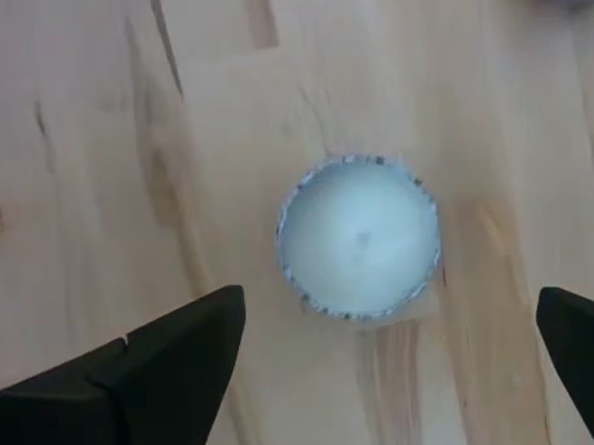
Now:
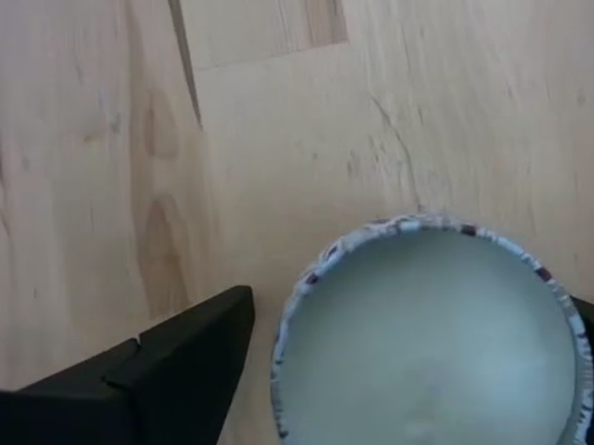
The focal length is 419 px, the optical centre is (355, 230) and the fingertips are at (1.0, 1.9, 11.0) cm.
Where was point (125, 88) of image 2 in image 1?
[128, 76]
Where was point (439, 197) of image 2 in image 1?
[340, 149]
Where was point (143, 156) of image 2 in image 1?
[144, 123]
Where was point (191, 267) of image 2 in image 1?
[183, 195]
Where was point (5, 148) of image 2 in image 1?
[45, 119]
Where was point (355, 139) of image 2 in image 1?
[288, 112]
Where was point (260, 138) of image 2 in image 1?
[225, 110]
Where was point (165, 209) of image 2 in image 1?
[162, 157]
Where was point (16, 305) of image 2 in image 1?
[64, 220]
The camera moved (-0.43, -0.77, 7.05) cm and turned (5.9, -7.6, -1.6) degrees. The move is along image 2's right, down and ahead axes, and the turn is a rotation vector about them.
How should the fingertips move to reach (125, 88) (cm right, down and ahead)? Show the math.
Match in image 1: (128, 76)
Lens distortion: small
With the camera's turn undone = (128, 76) rotated by (-5.9, 7.6, 1.6) degrees = (204, 126)
Disparity in x = 204 - 125 = 79 px
Pixels from centre = 204 - 355 = -151 px
Depth = (focal length * move right - pixels from centre * move ahead) / disparity = (419 * (-0.43) - (-151) * 7.05) / 79 = (-180.17 - (-1064.55)) / 79 = 884.38 / 79 = 11.2 cm
Right of the camera = (x - centre x) * depth / focal length = (125 - 355) * 11.2 / 419 = -6.1 cm
Down from the camera = (y - centre y) * depth / focal length = (88 - 230) * 11.2 / 419 = -3.8 cm
From the fingertips = (right, down, depth) - fingertips = (-6.1, -3.8, 11.2) - (1.0, 1.9, 11.0) = (-7.1, -5.7, 0.2) cm
Between the fingers? no
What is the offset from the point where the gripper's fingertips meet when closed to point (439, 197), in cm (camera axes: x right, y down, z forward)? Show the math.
Match in image 1: (340, 149)
Lens distortion: small
With the camera's turn undone = (340, 149) rotated by (-5.9, 7.6, 1.6) degrees = (397, 193)
Disparity in x = 397 - 439 = -42 px
Pixels from centre = 397 - 355 = 42 px
Depth = (focal length * move right - pixels from centre * move ahead) / disparity = (419 * (-0.43) - 42 * 7.05) / (-42) = (-180.17 - 296.1) / (-42) = -476.27 / (-42) = 11.3 cm
Right of the camera = (x - centre x) * depth / focal length = (439 - 355) * 11.3 / 419 = 2.3 cm
Down from the camera = (y - centre y) * depth / focal length = (197 - 230) * 11.3 / 419 = -0.9 cm
From the fingertips = (right, down, depth) - fingertips = (2.3, -0.9, 11.3) - (1.0, 1.9, 11.0) = (1.3, -2.8, 0.3) cm
Between the fingers? no
